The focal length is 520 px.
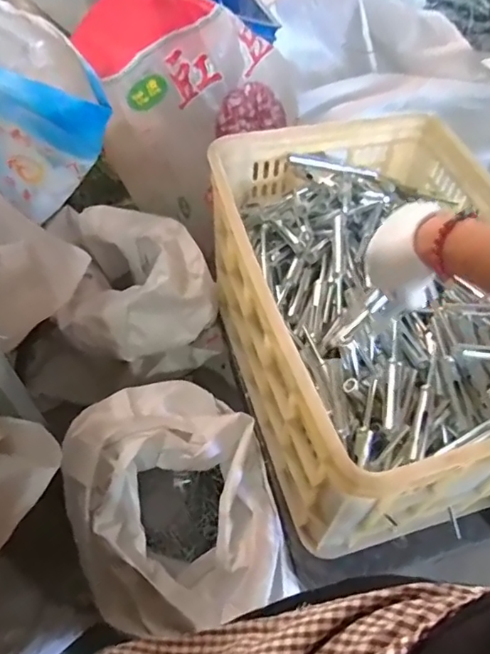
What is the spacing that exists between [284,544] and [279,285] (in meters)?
0.356

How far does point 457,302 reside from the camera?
0.648 m

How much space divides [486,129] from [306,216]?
1.989 feet

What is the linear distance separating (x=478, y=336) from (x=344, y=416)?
202mm

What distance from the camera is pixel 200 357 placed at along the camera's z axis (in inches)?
41.76

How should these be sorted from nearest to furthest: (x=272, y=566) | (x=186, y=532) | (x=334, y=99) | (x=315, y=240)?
(x=272, y=566) < (x=315, y=240) < (x=186, y=532) < (x=334, y=99)

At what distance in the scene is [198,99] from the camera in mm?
913

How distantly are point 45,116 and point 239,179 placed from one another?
0.865ft

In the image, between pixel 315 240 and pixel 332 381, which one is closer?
pixel 332 381

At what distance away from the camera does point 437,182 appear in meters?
0.824

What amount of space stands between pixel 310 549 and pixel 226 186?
488 millimetres

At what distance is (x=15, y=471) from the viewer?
524 millimetres

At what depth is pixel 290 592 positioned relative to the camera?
2.197 ft

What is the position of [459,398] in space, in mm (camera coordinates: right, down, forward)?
(239, 81, 568)

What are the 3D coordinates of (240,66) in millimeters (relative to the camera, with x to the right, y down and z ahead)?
(-5, -412, 882)

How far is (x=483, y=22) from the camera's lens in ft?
5.377

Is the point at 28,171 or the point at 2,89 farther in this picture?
the point at 28,171

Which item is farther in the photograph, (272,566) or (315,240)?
(315,240)

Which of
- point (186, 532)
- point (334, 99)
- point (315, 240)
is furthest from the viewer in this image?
point (334, 99)

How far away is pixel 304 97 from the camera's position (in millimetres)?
1130

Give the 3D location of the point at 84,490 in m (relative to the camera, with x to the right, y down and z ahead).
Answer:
(-0.205, 0.211, 0.664)

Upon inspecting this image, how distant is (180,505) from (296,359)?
495 mm

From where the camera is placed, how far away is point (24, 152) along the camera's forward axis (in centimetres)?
79.0
